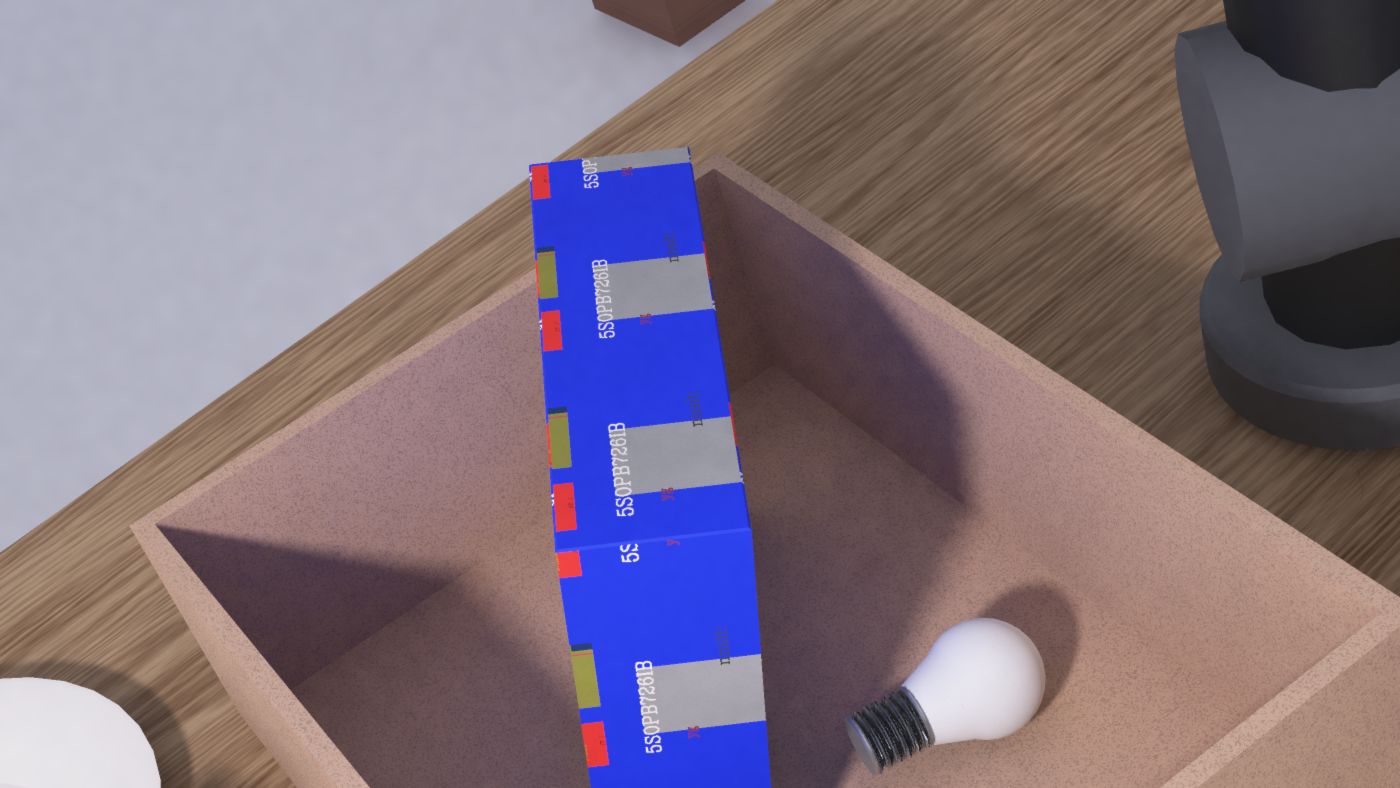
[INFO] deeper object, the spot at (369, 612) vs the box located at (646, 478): the spot at (369, 612)
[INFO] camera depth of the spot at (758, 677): 78.6 cm
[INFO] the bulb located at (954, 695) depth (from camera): 87.6 cm
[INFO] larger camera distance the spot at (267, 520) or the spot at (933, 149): the spot at (933, 149)
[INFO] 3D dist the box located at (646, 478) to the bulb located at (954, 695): 18.1 cm
